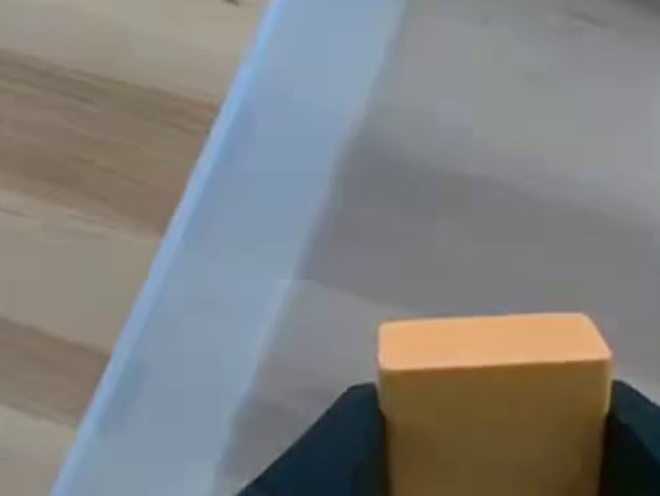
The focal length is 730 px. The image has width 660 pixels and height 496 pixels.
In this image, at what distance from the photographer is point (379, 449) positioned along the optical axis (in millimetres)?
86

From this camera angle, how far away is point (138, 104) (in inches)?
6.82

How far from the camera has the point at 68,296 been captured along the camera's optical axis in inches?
6.48

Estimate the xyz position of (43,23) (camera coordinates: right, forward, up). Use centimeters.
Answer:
(-6.5, 17.8, 5.1)

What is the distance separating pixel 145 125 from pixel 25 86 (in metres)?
0.028

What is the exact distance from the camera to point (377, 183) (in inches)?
6.55

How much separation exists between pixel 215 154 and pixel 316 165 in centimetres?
2.3

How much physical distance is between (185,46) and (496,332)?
0.367 feet

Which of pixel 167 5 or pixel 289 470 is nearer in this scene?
pixel 289 470

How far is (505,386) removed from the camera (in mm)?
90

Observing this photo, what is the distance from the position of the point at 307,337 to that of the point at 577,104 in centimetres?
8.2

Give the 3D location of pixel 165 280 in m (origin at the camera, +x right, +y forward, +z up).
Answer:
(-0.035, 0.164, -0.007)

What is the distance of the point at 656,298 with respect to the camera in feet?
0.516

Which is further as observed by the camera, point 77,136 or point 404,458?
point 77,136

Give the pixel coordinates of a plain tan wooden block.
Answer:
(494, 447)

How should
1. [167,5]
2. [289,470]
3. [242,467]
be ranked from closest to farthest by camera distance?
[289,470]
[242,467]
[167,5]

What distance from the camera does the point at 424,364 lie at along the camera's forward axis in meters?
0.091

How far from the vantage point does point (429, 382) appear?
90mm
